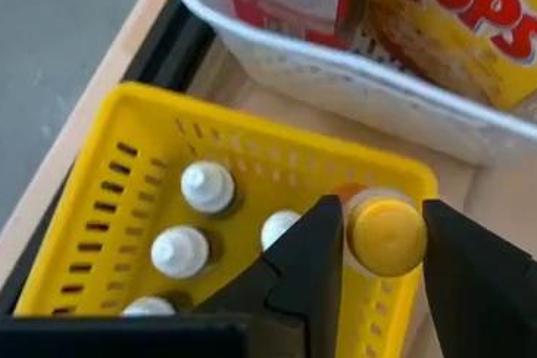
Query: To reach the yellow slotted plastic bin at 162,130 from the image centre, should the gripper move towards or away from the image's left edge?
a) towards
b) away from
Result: a
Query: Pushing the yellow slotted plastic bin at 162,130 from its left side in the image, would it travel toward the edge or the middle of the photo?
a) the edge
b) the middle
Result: b
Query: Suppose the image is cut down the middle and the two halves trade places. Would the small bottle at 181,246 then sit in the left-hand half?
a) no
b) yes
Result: a
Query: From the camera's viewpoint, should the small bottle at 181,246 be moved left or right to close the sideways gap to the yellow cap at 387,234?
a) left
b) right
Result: b
